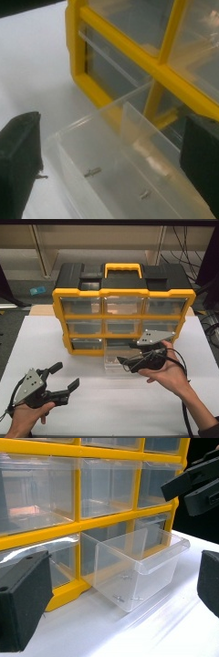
Q1. How far off is the drawer near 133,185 from the spot at 94,154 (mm)? Answer in JSON.
A1. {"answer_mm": 61}

Q2. how far away is the drawer near 133,185 from the camera in this shot
Report lengths in mm. Answer in JSON.
A2. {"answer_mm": 264}

Q3. Is the gap between the camera and the spot at 136,208 smaller than 500 millimetres? Answer in JSON.
A3. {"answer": true}

Q4. What is the depth value of the spot at 72,41 (mm)? Answer in JSON.
A4. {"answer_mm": 304}

Q5. Camera-to-spot at 145,149 range (mm)? Answer in JSON.
A5. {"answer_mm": 219}

Q6. Depth check: which is nearer the camera, the spot at 146,71 or the spot at 72,174? Answer in JSON.
A6. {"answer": "spot at 72,174"}

Q7. nearer the camera? the spot at 69,141 or the spot at 94,154
Answer in JSON.
A7. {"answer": "spot at 69,141"}

Q8. Compute the norm of the vector from the spot at 72,174 to the spot at 136,208. Report lengths in mm. Answer in JSON.
A8. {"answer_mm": 115}

